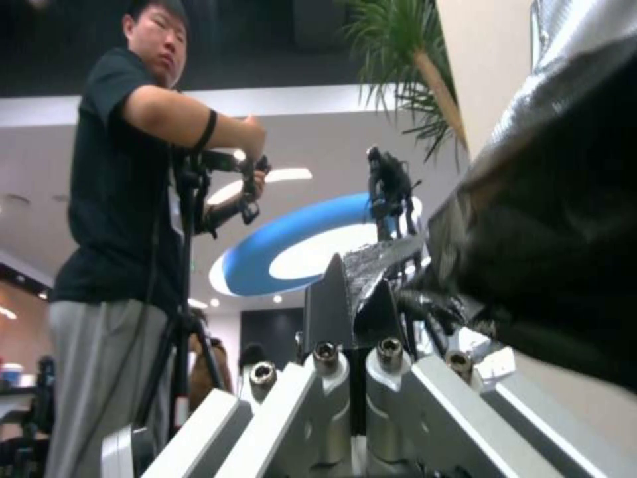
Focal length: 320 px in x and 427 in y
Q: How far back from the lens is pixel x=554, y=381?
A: Approx. 20.4 inches.
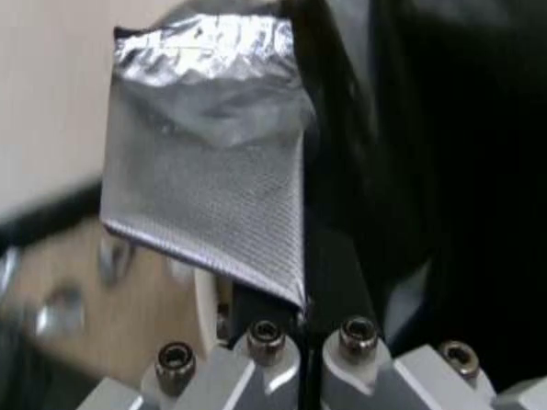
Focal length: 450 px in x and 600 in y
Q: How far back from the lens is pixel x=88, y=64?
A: Approx. 18.7 inches.
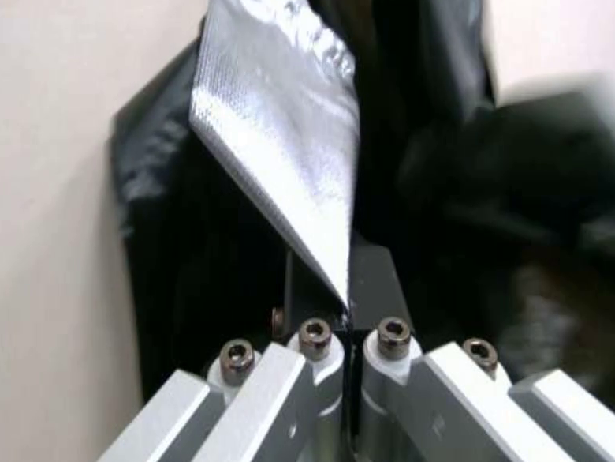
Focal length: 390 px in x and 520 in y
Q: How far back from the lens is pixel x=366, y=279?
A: Approx. 5.0 inches.
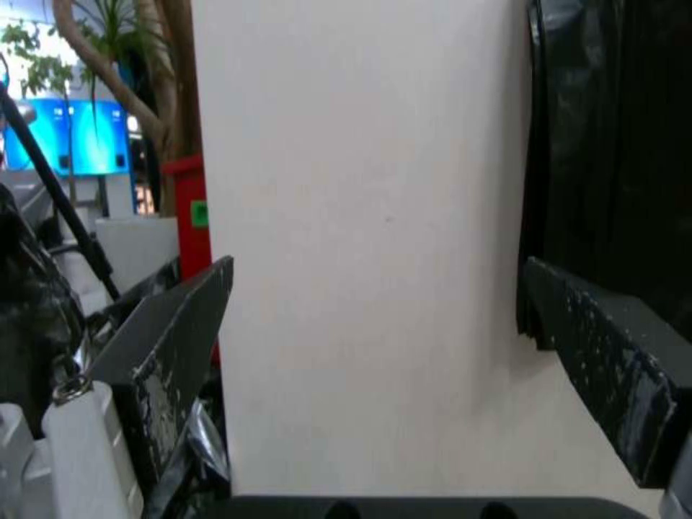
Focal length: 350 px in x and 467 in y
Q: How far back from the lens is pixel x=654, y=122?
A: Approx. 14.0 inches.
